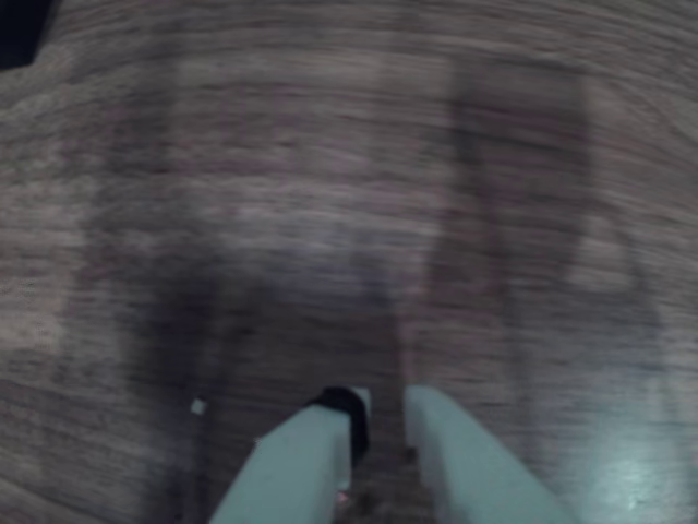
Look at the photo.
Input: If you measured straight from pixel <480, 146> to pixel <235, 155> with a ruler, what would you get? Tell me briefly.
Output: roughly 6.6 centimeters
Input: camera to pixel <428, 344> distance pls
Tell me briefly.
Output: Estimated at 11.8 centimeters.
Input: Estimate the distance between the camera and pixel <432, 206>. Answer in a sentence.
Output: The camera is 12.5 centimeters from pixel <432, 206>.
